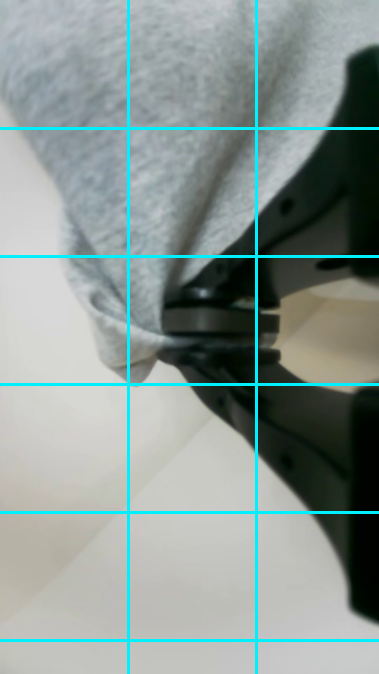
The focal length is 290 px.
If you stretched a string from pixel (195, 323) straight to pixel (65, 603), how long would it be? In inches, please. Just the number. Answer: 15
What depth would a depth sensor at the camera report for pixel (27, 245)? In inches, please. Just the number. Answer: 12
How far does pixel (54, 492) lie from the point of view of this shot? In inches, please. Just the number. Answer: 13
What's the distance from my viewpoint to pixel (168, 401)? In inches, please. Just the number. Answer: 15
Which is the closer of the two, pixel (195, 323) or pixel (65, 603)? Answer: pixel (195, 323)
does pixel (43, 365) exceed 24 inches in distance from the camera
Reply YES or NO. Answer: NO
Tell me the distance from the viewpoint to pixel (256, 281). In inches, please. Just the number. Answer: 3
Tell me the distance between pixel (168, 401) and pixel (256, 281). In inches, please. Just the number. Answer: 12
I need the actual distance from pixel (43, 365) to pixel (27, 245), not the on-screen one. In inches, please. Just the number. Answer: 5
